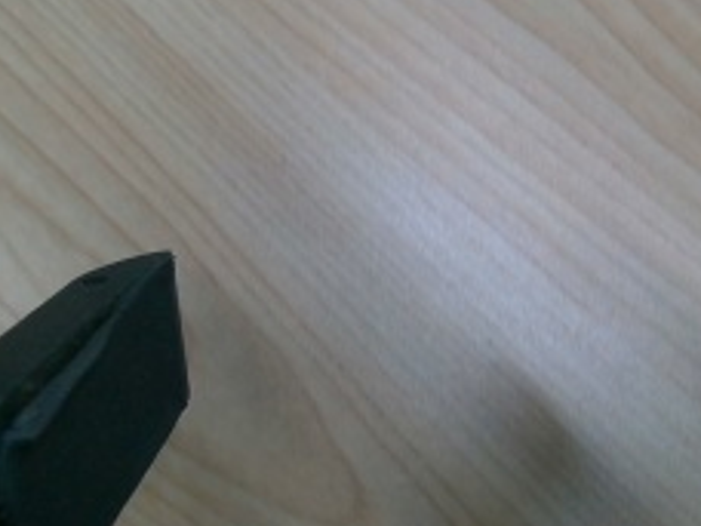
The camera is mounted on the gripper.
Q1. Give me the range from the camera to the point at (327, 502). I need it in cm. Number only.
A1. 11.0

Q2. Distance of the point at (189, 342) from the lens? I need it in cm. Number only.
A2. 11.1

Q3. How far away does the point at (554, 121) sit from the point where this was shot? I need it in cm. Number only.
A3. 13.8

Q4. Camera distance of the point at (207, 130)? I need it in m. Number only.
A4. 0.123

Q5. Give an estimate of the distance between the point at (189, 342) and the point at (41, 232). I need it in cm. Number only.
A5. 3.0

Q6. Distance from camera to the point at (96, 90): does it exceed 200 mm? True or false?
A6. false

